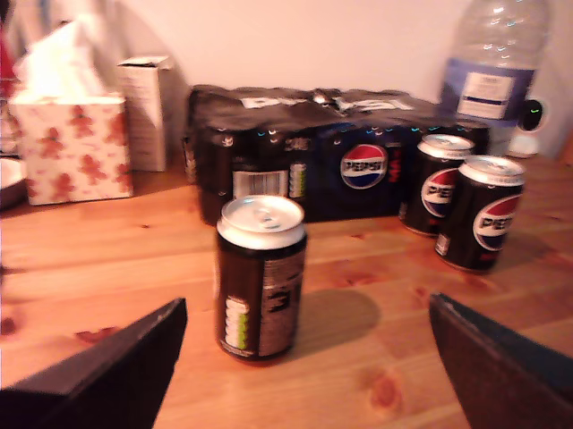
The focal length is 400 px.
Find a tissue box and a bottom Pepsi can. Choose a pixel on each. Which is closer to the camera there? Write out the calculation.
Tissue box: at (74, 151), depth: about 47.9 cm
Bottom Pepsi can: at (488, 189), depth: about 39.7 cm
Comparison: 39.7 < 47.9
Closer: bottom Pepsi can
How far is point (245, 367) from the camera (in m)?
0.304
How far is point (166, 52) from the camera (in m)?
0.629
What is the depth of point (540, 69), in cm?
87.0
